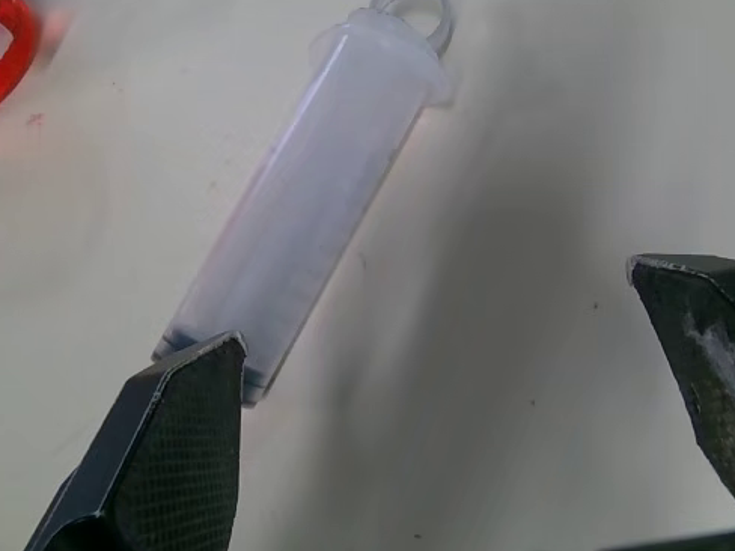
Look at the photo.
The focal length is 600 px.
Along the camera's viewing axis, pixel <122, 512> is 6.1 cm out.
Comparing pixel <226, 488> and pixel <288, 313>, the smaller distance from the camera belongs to pixel <226, 488>.
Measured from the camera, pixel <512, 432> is 15.0 cm away.
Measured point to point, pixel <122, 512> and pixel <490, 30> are 18.1 cm apart.
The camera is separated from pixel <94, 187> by 21.9 cm.
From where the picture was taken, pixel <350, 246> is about 18.1 cm away.
